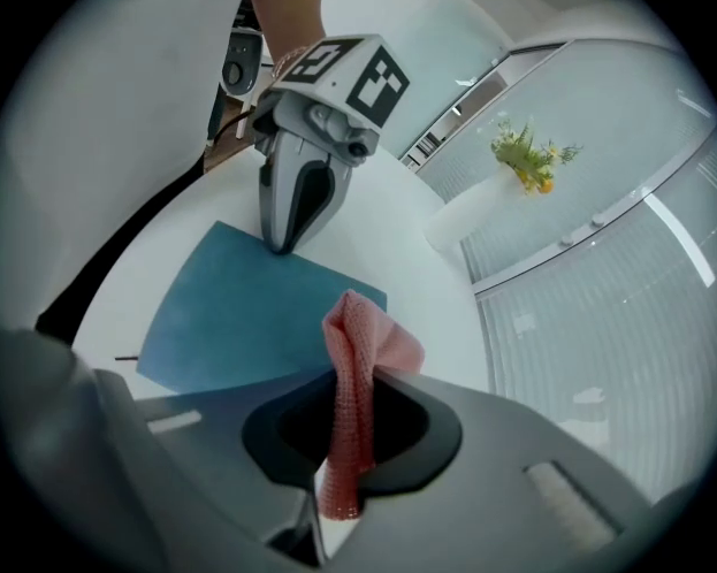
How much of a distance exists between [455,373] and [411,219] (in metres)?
0.33

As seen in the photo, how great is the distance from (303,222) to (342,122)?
94 mm

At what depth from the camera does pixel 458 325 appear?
31.2 centimetres

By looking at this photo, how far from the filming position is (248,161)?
19.3 cm

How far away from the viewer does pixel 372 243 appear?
0.862 feet

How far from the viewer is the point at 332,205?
6.58 inches

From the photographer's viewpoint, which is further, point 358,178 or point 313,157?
point 358,178

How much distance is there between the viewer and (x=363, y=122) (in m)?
0.10

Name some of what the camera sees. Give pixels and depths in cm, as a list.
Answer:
- notebook (246, 318): 12.6 cm
- cloth (364, 350): 9.5 cm

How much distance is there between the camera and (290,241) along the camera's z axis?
5.92 inches

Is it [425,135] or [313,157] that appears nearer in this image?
[313,157]

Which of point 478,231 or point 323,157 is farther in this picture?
point 478,231

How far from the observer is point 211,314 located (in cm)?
11.1

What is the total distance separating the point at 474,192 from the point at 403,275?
0.24m

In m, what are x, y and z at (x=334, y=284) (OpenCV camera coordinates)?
(-0.026, -0.002, 0.186)

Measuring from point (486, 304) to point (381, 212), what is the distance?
364 millimetres

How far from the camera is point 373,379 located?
3.67 inches

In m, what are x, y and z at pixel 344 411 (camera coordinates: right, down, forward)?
(-0.008, 0.073, 0.090)
